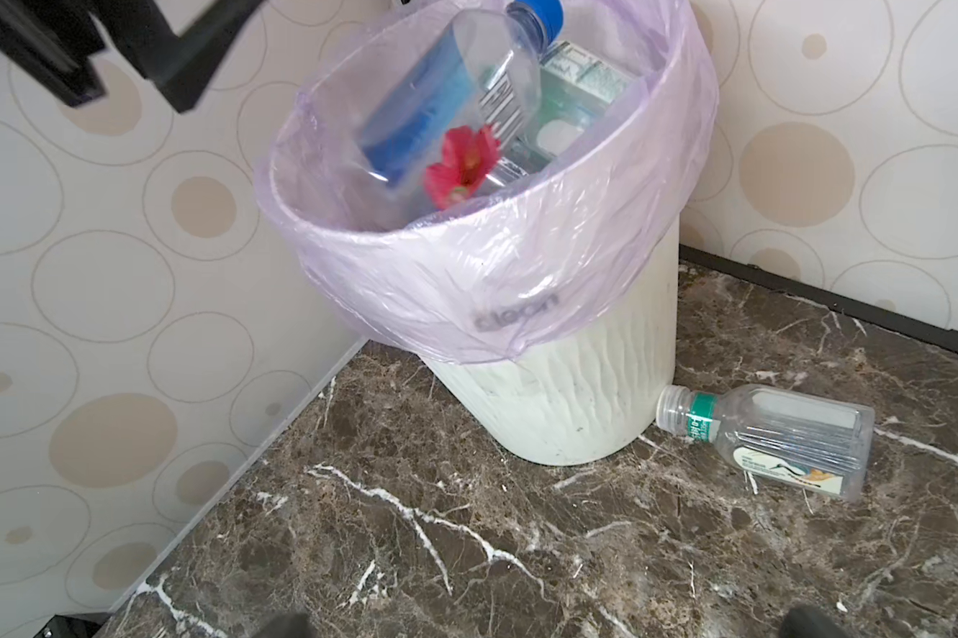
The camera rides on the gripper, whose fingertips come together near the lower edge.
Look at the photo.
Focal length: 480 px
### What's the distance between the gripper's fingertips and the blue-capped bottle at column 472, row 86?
About 11.1 inches

